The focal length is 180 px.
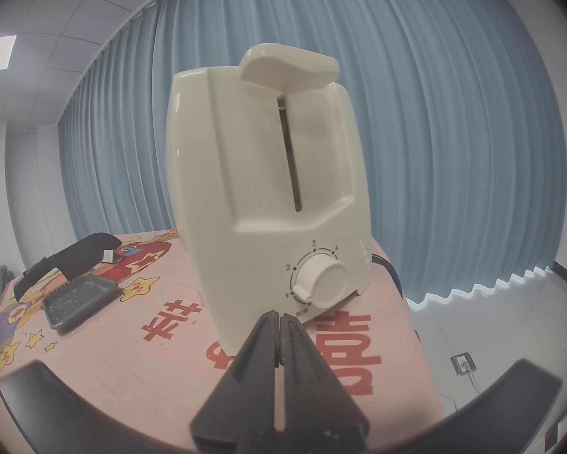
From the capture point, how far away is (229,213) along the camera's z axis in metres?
0.074

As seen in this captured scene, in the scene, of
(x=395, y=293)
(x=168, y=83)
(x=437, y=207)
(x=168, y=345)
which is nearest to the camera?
(x=168, y=345)

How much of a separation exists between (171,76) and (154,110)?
26.1cm

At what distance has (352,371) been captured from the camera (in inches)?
2.92

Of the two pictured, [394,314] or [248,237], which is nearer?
[248,237]

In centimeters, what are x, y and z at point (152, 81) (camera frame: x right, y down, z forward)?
(-91.2, -101.1, 81.6)

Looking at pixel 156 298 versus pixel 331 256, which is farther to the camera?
pixel 156 298

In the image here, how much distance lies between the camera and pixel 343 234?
10.5 centimetres

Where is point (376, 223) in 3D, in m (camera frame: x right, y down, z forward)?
(0.487, -0.018, 0.863)

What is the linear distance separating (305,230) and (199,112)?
0.074 m

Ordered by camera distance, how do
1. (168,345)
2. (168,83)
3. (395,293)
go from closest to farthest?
(168,345)
(395,293)
(168,83)

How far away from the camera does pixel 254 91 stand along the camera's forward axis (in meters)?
0.069

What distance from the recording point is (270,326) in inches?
2.98

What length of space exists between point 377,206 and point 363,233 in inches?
32.97

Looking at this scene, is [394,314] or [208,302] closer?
[208,302]

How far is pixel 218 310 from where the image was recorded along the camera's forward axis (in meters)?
0.081

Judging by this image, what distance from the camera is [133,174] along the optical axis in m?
1.114

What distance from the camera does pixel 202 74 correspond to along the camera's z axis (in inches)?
2.32

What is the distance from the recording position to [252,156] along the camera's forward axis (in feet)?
0.248

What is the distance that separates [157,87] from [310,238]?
1494mm

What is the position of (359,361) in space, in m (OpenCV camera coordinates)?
(0.042, 0.075, 0.079)

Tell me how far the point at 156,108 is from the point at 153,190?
584 mm

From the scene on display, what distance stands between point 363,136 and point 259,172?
86.5cm
